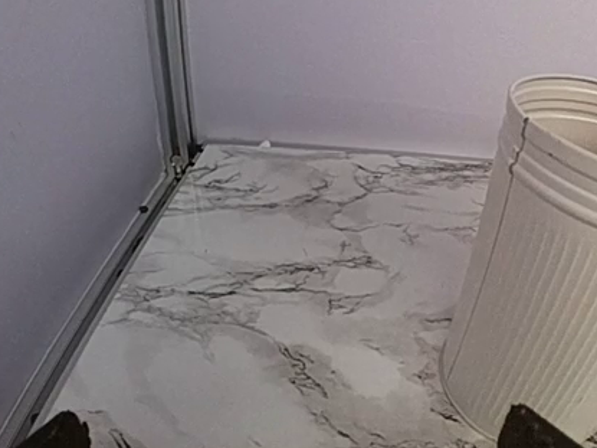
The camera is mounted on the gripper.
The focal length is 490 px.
Measured sideways from the fingers, the position of the white canister near [593, 248] is 10 centimetres to the right.
Measured in the wrist cam image, the white canister near [593, 248]'s vertical distance from the end effector's aim line is 1 centimetre up.
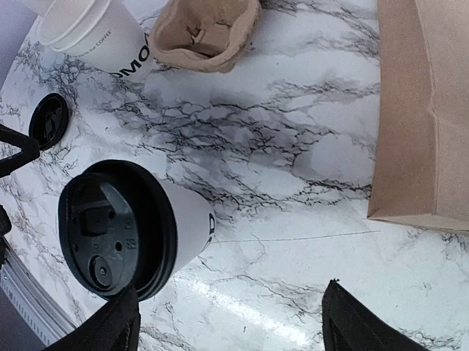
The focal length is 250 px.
Measured sideways from the fingers, the position of the cup near [133, 227] is 5 centimetres to the left.
Measured in the wrist cam image, the black lid near [49, 121]'s vertical distance from the end effector's aim line is 2 centimetres up.
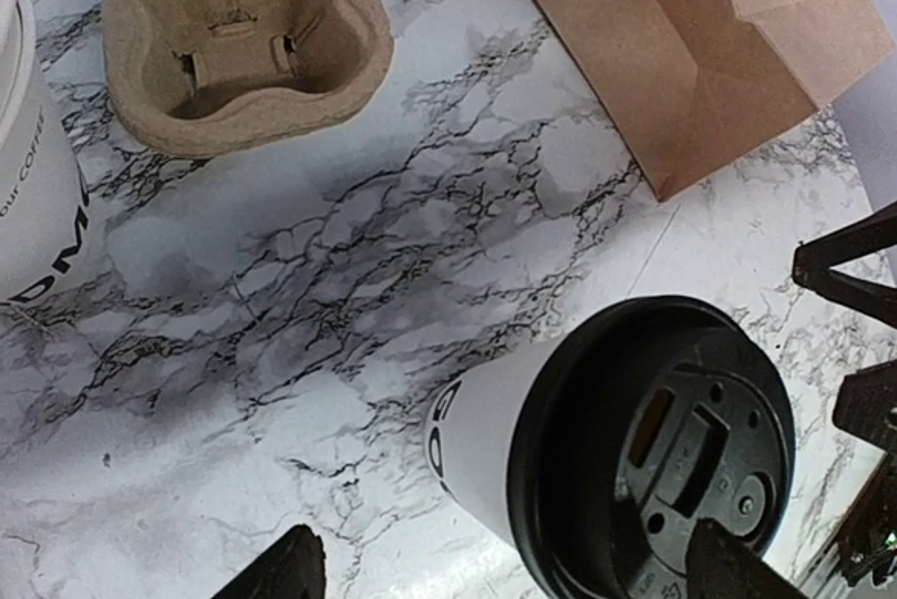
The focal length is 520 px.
Measured sideways from the fingers, the position of the cup near [590, 443] is 2 centimetres to the right.
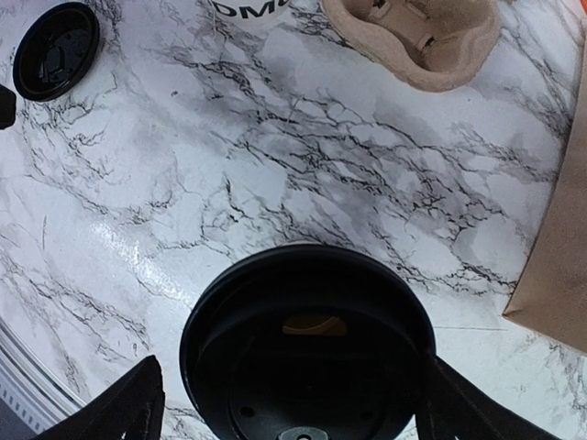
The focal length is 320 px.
Measured sideways from the fingers, the position of the black lid near [56, 52] is 20 centimetres to the left.
